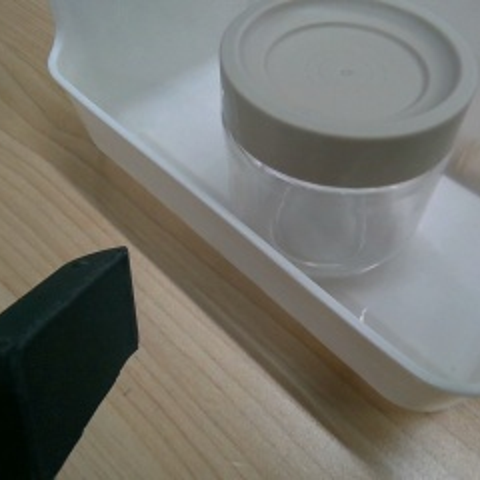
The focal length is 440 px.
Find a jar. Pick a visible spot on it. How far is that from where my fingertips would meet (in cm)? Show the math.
Where the fingertips would meet: pixel (329, 265), depth ≈ 11.2 cm
Jar: pixel (347, 73), depth ≈ 13.7 cm
Ahead = object depth - fingertip depth = 13.7 - 11.2 = 2.5 cm
Right of the fingertips ≈ 0.8 cm
Down from the fingertips ≈ -5.9 cm
Distance = √(ahead² + right² + down²) = √(2.5² + 0.8² + (-5.9)²) = 6.5 cm
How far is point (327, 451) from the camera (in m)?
0.15
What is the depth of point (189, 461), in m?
0.15
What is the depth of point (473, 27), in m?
0.19
